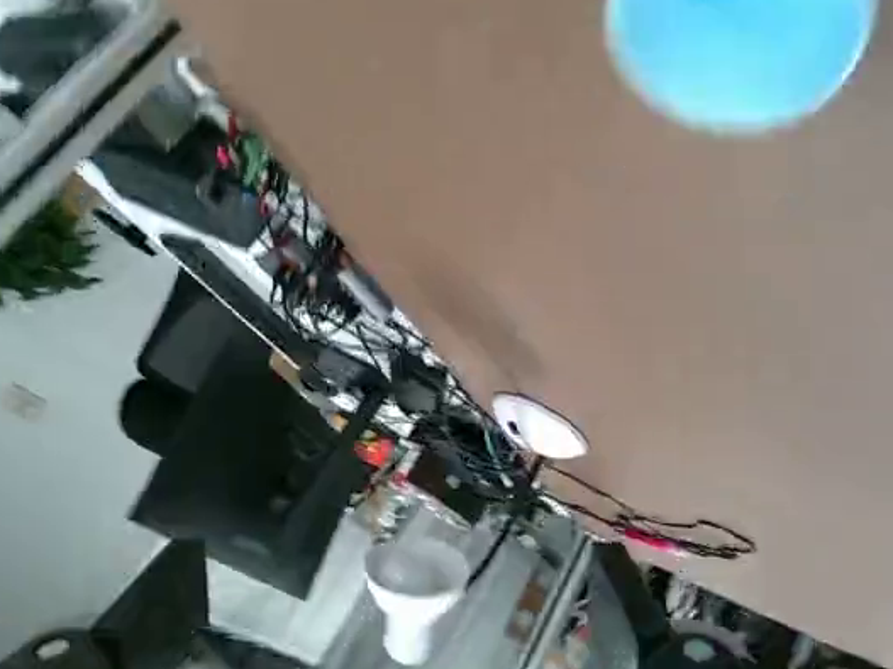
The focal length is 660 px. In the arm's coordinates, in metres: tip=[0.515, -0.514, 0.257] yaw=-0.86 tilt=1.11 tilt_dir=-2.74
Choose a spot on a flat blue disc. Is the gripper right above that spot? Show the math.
Flat blue disc: pixel (741, 16)
Spot straight below the gripper: (725, 16)
Offset right in the image ≈ 0.004 m
Offset up in the image ≈ 0.000 m
Image right, in the arm's axes = (cos(yaw), sin(yaw)) = (cos(-0.86), sin(-0.86)) = (0.652, -0.758)
Image up, in the arm's axes = (-sin(yaw), cos(yaw)) = (0.758, 0.652)
Move = offset right × image right + offset up × image up = 0.004 × (0.652, -0.758) + 0.000 × (0.758, 0.652) = (0.003, -0.003) m
New position = tip + move = (0.515, -0.514) + (0.003, -0.003) = (0.518, -0.517) m
Length of the move = √(0.003² + (-0.003)²) = 0.004 m
Lined up (within 0.02 m)? 0.004 < 0.02, so yes
